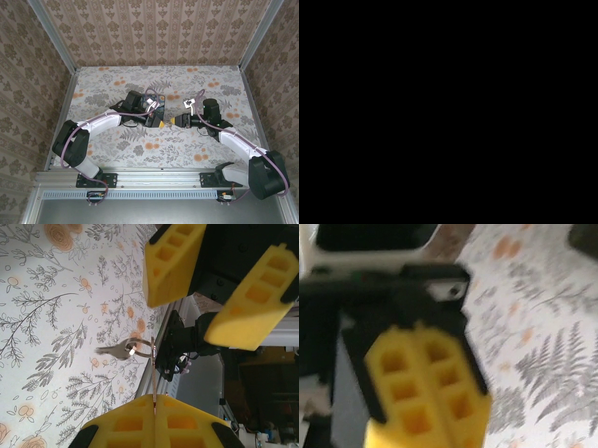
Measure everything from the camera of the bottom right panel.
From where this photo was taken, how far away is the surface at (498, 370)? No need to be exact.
44 centimeters
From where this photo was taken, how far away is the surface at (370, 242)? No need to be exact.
14 centimeters
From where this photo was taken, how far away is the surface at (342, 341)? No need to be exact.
14 centimeters
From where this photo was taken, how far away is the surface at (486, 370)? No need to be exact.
46 centimeters
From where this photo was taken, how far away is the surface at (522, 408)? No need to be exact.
37 centimeters
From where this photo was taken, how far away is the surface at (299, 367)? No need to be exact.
17 centimeters
